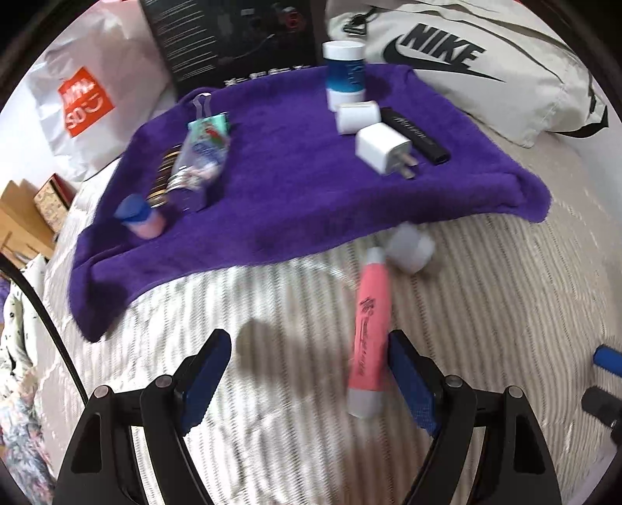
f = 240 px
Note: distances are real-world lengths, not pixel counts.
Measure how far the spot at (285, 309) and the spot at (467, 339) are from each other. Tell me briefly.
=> roughly 0.105 meters
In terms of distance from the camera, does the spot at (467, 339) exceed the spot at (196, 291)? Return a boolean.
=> False
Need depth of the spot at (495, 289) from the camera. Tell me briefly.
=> 0.115 meters or so.
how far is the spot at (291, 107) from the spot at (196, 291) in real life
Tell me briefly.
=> I'd say 0.203 meters.
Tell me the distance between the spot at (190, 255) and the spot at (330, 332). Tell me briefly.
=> That's roughly 0.088 meters.
